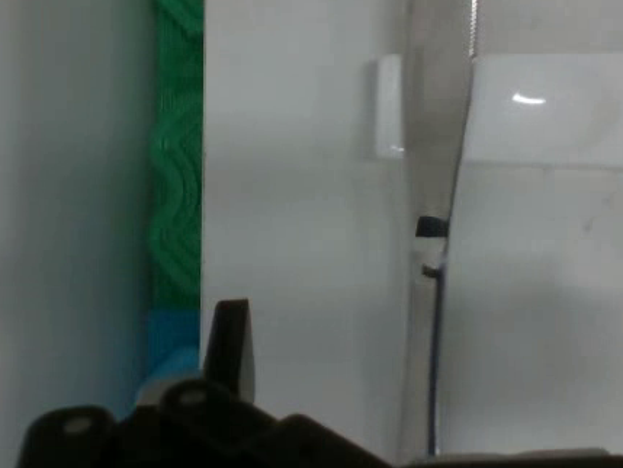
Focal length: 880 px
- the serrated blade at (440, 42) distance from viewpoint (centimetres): 24
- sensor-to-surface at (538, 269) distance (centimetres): 26
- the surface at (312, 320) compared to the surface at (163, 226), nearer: surface at (312, 320)
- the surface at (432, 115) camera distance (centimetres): 25
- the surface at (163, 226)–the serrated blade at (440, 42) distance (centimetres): 34
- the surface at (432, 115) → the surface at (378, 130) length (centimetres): 2
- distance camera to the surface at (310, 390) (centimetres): 29
